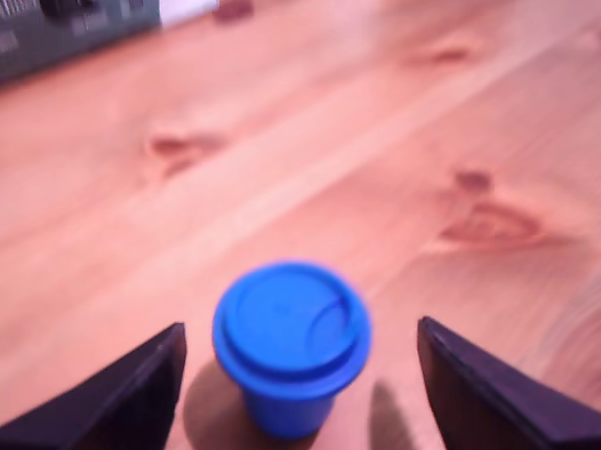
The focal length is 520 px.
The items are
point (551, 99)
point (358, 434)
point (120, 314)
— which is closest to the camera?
point (358, 434)

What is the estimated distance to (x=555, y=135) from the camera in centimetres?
23.8

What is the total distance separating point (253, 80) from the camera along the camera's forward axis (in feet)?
0.85

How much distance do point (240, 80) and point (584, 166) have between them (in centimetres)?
16.0

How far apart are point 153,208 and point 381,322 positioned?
93mm

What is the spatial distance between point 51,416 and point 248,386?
3.7 cm

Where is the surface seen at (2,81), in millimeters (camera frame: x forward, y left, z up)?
(237, 139, 67)

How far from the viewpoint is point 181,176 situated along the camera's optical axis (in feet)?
0.68

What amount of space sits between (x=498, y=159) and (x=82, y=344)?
176mm

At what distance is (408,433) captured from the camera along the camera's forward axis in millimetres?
140

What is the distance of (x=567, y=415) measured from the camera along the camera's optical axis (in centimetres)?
8.6

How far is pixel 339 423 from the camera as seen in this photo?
0.14 m

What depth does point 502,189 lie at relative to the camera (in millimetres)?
211

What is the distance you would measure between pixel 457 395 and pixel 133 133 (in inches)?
6.82

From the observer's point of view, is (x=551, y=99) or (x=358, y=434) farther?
(x=551, y=99)

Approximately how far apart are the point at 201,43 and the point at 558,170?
0.19m

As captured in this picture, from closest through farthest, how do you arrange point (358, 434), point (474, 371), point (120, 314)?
point (474, 371)
point (358, 434)
point (120, 314)

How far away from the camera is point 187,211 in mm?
192

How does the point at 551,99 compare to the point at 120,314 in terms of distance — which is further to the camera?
the point at 551,99

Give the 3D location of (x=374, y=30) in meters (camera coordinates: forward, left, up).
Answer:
(0.303, -0.043, 0.113)

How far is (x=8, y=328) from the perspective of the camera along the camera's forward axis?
0.15 m

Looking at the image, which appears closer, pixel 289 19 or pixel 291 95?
pixel 291 95

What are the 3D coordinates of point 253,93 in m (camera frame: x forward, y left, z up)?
(0.251, 0.023, 0.064)
